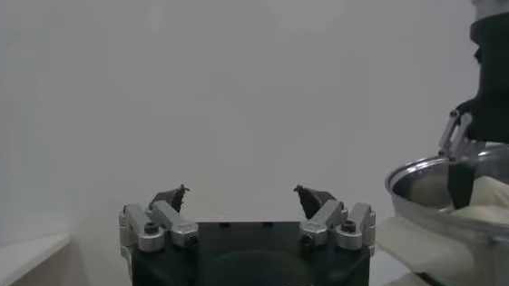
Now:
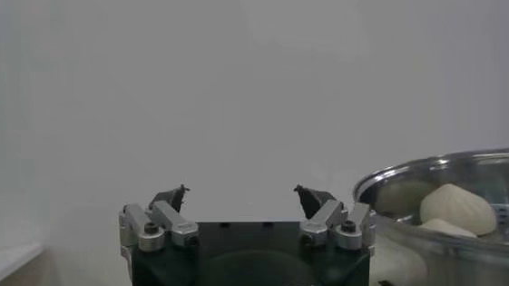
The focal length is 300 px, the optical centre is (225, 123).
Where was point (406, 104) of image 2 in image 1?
[433, 96]
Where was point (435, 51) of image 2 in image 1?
[465, 40]
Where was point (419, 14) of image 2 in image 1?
[449, 2]
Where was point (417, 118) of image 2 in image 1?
[445, 110]
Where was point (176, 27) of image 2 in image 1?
[198, 20]
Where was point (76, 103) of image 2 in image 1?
[100, 97]
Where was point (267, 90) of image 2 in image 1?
[290, 82]
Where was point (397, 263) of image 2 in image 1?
[440, 254]
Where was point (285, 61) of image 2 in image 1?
[308, 53]
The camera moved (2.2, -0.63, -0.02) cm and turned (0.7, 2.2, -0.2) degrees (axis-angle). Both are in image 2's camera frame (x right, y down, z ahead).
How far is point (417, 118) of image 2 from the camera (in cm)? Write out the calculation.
In image 1: (445, 110)
Lens distortion: small
Corrected for the turn = (445, 110) rotated by (-0.7, -2.2, 0.2) degrees = (428, 115)
Disparity in x = 428 − 417 = 11 px
Pixels from centre = 428 − 225 = 203 px
Depth = (focal length × move right − pixels from centre × move ahead) / disparity = (300 × 2.2 − 203 × (-0.02)) / 11 = (660 − (-4.06)) / 11 = 664.06 / 11 = 60.4 cm
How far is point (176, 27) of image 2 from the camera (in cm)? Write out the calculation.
In image 1: (198, 20)
Lens distortion: small
Corrected for the turn = (198, 20) rotated by (-0.7, -2.2, 0.2) degrees = (187, 24)
Disparity in x = 187 − 176 = 11 px
Pixels from centre = 187 − 225 = -38 px
Depth = (focal length × move right − pixels from centre × move ahead) / disparity = (300 × 2.2 − (-38) × (-0.02)) / 11 = (660 − 0.76) / 11 = 659.24 / 11 = 59.9 cm
